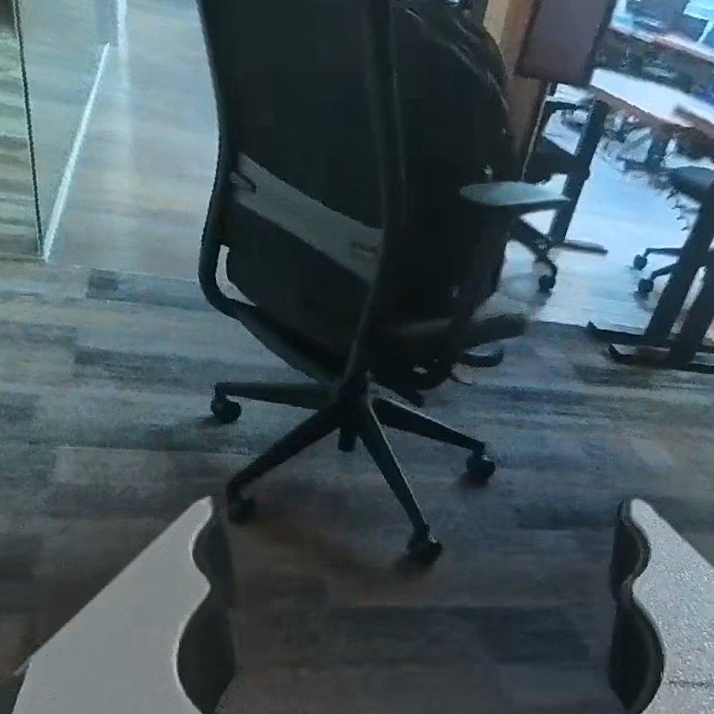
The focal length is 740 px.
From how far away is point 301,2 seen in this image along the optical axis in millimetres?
1172

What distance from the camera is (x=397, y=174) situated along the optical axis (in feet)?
3.854

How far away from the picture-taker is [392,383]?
4.566 feet

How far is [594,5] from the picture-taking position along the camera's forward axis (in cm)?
209.6

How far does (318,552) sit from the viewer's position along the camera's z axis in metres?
1.473

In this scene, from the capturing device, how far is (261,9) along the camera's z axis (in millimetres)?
1255

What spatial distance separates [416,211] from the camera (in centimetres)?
130.2

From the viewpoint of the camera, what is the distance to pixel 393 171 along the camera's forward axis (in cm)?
117.3
